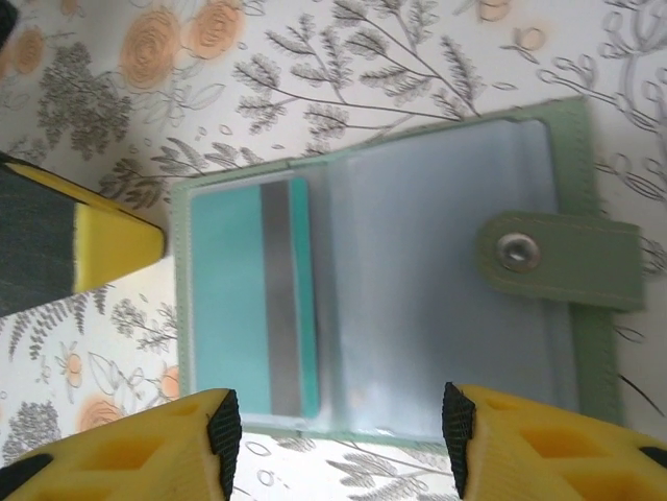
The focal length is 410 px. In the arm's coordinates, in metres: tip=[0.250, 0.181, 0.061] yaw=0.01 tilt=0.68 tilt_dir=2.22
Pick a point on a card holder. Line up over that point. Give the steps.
Card holder: at (355, 279)
Going straight down, the gripper lands at: (403, 367)
Offset right in the picture ≈ -0.014 m
Offset up in the picture ≈ 0.029 m
Picture right, in the arm's axes = (cos(yaw), sin(yaw)) = (cos(0.01), sin(0.01)) = (1.000, 0.010)
Picture up, in the arm's axes = (-sin(yaw), cos(yaw)) = (-0.010, 1.000)
Move = offset right * picture right + offset up * picture up = -0.014 * (1.000, 0.010) + 0.029 * (-0.010, 1.000) = (-0.014, 0.029) m
New position = tip + move = (0.250, 0.181) + (-0.014, 0.029) = (0.236, 0.210) m
Length of the move = sqrt((-0.014)^2 + 0.029^2) = 0.032 m
Lined up already (within 0.02 m)? 0.032 >= 0.02, so no
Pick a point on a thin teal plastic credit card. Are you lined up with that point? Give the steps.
Thin teal plastic credit card: at (253, 347)
Going straight down, the gripper lands at: (403, 367)
Offset right in the picture ≈ -0.055 m
Offset up in the picture ≈ 0.006 m
Picture right, in the arm's axes = (cos(yaw), sin(yaw)) = (cos(0.01), sin(0.01)) = (1.000, 0.010)
Picture up, in the arm's axes = (-sin(yaw), cos(yaw)) = (-0.010, 1.000)
Move = offset right * picture right + offset up * picture up = -0.055 * (1.000, 0.010) + 0.006 * (-0.010, 1.000) = (-0.055, 0.005) m
New position = tip + move = (0.250, 0.181) + (-0.055, 0.005) = (0.195, 0.186) m
Length of the move = sqrt((-0.055)^2 + 0.005^2) = 0.055 m
Lined up (within 0.02 m)? 0.055 >= 0.02, so no
